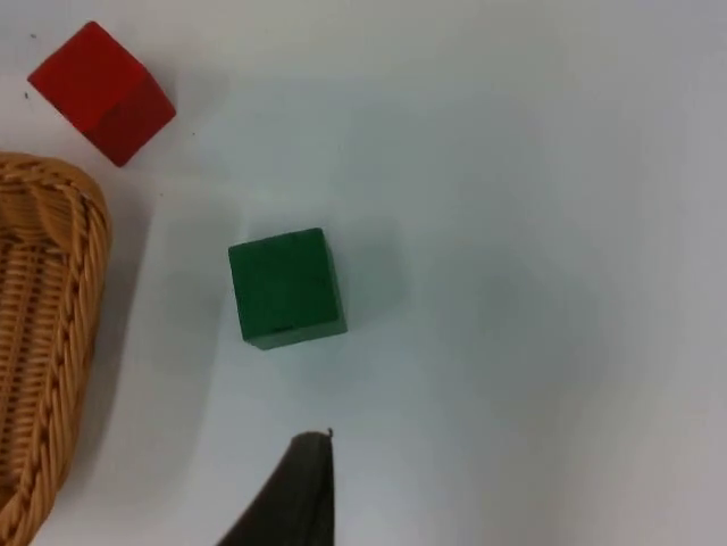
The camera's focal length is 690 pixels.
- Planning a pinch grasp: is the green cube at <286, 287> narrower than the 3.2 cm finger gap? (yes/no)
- No
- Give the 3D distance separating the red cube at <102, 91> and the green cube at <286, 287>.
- About 14.6 cm
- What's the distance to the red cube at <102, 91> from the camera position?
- About 36.8 cm
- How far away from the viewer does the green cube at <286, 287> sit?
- About 34.3 cm
